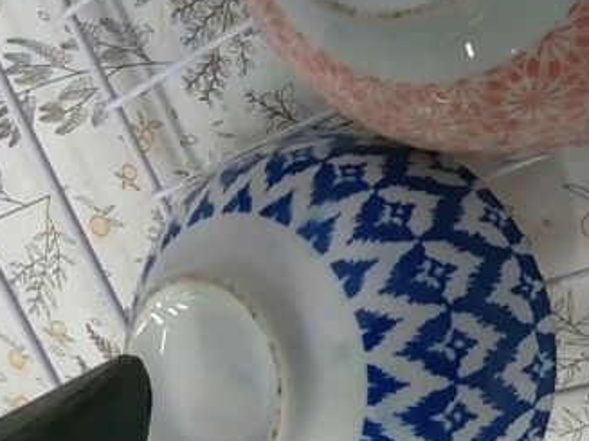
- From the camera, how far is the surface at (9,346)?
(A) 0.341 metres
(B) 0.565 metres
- A
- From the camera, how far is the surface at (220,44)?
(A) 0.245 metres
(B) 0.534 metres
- A
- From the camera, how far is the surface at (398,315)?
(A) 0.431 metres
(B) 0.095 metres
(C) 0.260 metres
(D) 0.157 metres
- D
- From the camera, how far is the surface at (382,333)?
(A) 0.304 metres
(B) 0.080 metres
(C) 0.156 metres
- C
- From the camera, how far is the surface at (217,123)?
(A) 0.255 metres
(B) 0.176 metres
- A
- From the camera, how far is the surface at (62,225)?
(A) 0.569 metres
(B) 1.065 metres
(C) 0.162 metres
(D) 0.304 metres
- D
